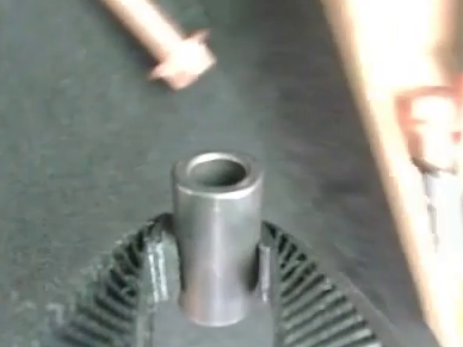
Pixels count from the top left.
What is the longest measurement of the dark steel tubular sleeve (mm)? Just the number.
Answer:
42
will need to grip the dark steel tubular sleeve, how wide is it
(Unit: mm) Just the number.
Answer:
19
